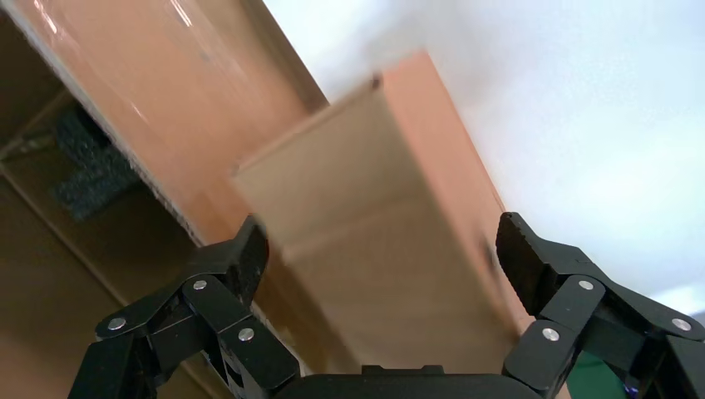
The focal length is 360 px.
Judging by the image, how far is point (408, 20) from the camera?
278 mm

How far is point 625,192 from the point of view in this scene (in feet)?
1.05

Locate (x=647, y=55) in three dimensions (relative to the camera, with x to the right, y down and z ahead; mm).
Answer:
(222, -113, 271)

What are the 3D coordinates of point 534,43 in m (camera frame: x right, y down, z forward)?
(0.140, -0.124, 0.276)

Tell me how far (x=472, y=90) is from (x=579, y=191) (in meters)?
0.14

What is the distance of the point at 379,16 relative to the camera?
0.913 feet

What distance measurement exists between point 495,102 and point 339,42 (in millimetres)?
137

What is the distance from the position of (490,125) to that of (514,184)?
0.06 m

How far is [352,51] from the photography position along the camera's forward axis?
0.29m

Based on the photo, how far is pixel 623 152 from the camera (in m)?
0.31

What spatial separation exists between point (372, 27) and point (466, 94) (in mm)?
94

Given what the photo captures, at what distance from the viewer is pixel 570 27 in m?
0.27

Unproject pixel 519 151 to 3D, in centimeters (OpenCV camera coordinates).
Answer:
(14.6, -4.6, 31.7)

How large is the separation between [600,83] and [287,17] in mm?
254

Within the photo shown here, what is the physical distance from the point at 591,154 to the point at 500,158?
76mm

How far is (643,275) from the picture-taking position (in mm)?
357

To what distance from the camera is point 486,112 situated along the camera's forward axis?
0.30 m

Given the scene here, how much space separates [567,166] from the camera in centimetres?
31.8
